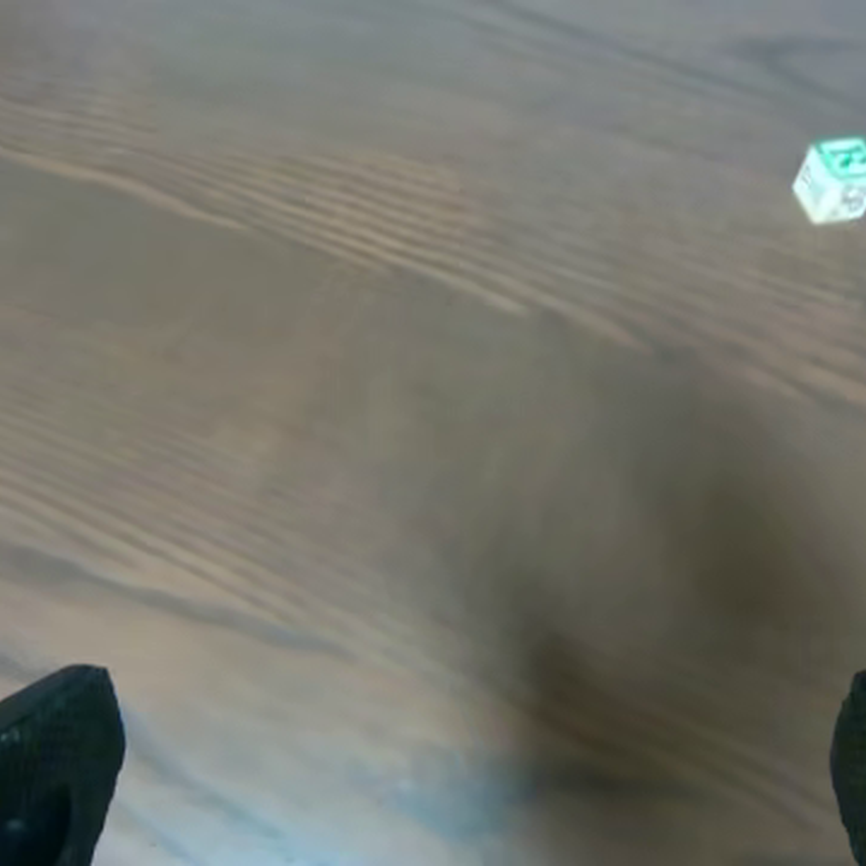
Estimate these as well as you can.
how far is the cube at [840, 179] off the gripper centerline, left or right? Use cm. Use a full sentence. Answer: Relative to the jaws, the side-to-side position of the cube at [840, 179] is 18.8 cm to the right.
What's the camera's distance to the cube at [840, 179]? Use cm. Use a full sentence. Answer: From the lens, the cube at [840, 179] is about 39.5 cm away.
